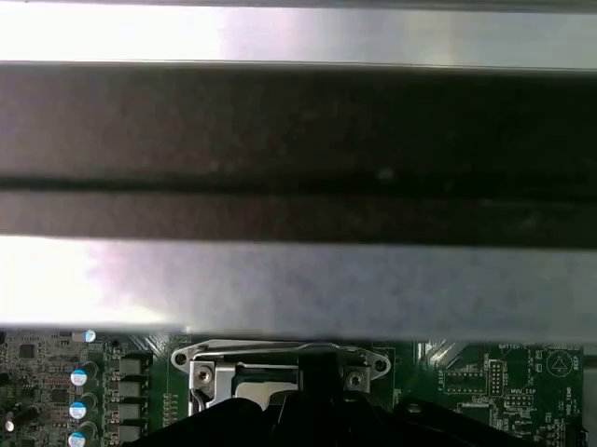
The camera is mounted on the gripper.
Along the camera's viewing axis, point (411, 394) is 173mm out.
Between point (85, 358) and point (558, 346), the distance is 224mm.
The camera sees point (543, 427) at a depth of 172mm.
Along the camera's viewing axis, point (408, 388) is 173mm out.
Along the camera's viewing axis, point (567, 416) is 172mm out.
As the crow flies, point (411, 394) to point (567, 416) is 74mm.
